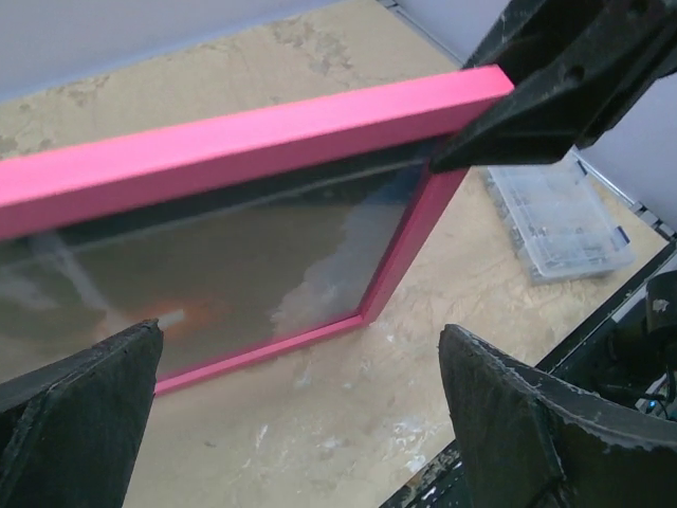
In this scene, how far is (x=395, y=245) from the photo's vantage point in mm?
357

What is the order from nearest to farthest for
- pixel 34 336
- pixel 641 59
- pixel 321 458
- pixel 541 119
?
pixel 641 59, pixel 541 119, pixel 34 336, pixel 321 458

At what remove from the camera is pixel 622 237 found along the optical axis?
0.601 metres

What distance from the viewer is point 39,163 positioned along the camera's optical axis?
178 millimetres

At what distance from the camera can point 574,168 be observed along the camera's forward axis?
660 mm

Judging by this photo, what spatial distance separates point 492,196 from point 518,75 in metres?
0.428

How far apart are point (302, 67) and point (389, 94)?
1.928 feet

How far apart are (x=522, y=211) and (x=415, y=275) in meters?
0.175

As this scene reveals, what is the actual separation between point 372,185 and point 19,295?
0.656 feet

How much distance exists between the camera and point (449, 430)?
1.559 ft

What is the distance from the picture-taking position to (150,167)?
0.184m

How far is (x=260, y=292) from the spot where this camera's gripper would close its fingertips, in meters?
0.196

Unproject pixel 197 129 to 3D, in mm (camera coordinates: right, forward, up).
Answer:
(-61, 195, 54)

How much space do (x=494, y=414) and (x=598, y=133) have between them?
0.210 meters

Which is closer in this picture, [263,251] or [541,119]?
[541,119]

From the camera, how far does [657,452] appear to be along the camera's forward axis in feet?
0.181

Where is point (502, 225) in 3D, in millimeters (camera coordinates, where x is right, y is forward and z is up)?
(228, 636, 39)

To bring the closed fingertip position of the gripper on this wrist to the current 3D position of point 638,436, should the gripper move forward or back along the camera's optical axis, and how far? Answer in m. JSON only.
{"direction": "back", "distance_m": 0.082}

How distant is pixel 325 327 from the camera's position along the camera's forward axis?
18.98 inches

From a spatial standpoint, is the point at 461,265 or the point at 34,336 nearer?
the point at 34,336

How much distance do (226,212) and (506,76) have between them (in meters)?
0.160

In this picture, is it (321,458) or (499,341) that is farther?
(499,341)

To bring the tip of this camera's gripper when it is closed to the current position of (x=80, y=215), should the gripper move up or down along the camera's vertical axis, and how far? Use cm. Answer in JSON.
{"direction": "up", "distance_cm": 4.2}

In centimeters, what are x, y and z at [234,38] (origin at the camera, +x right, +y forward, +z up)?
(-17.8, 76.7, 36.6)

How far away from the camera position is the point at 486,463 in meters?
0.108

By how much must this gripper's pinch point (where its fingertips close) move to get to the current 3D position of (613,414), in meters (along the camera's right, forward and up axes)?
(0.060, -0.068, -0.002)

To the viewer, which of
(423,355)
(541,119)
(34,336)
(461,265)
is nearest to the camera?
(541,119)
